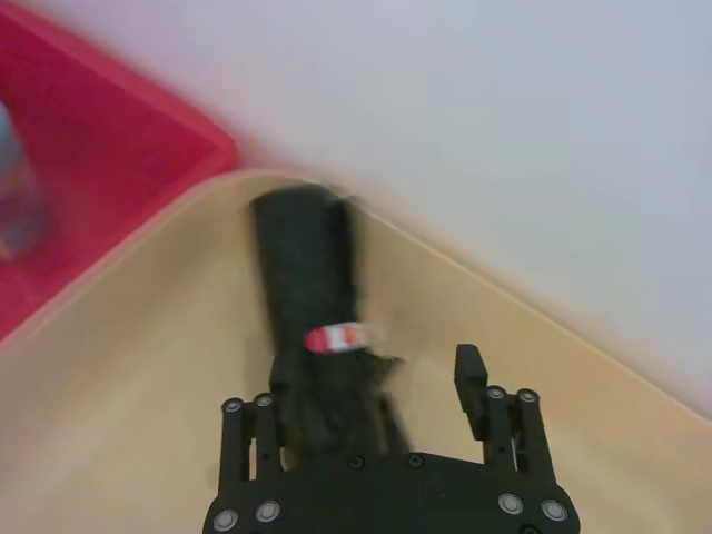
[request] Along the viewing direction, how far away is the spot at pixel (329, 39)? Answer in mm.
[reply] approx. 206 mm
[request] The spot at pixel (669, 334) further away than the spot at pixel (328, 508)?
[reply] yes
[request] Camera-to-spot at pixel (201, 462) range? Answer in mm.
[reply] approx. 209 mm
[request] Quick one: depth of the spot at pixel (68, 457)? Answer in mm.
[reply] approx. 195 mm
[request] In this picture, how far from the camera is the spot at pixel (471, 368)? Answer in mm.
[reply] approx. 162 mm
